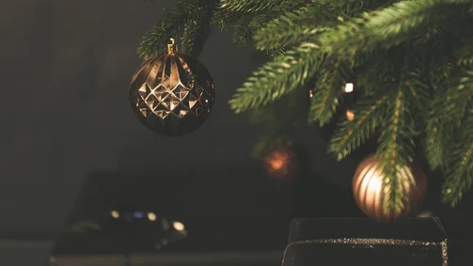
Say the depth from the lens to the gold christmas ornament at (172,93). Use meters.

1.082

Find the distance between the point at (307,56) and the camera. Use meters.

0.772

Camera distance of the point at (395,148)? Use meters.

0.792

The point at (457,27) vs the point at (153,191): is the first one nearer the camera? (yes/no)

Yes.

